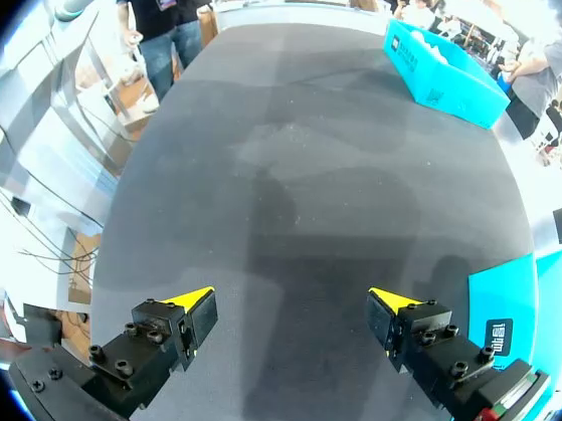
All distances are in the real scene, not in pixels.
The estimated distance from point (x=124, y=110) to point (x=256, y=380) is 89.3 in.
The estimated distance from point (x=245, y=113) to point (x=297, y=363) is 16.8 in.
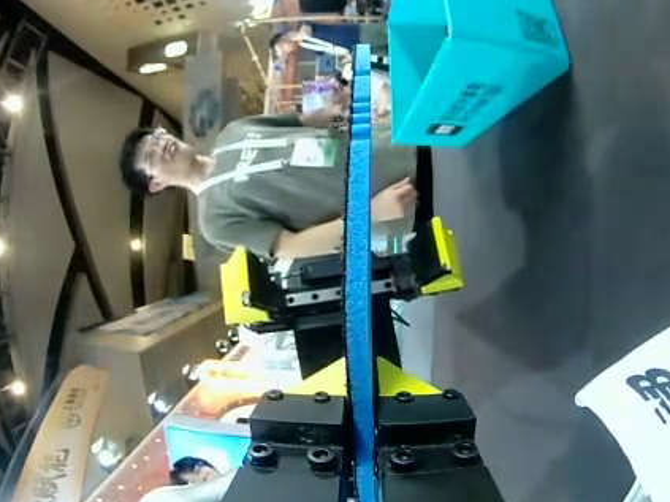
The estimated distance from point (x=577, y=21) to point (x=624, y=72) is 3.6 in.
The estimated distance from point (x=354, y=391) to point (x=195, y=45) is 277.7 in.
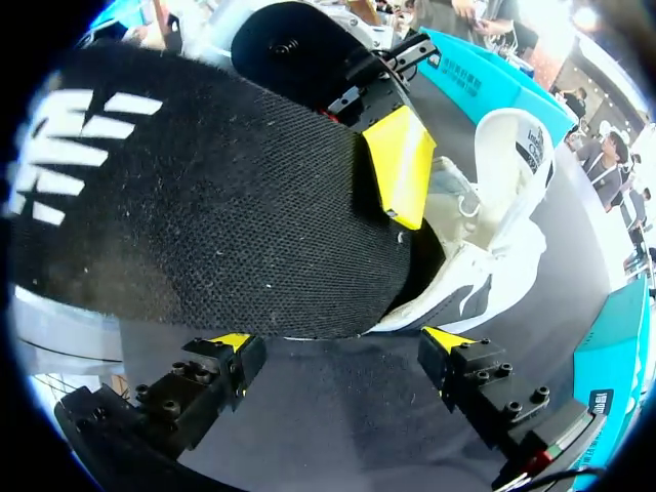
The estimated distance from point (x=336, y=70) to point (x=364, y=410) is 10.1 in.
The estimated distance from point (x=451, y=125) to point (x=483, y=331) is 13.4 in.
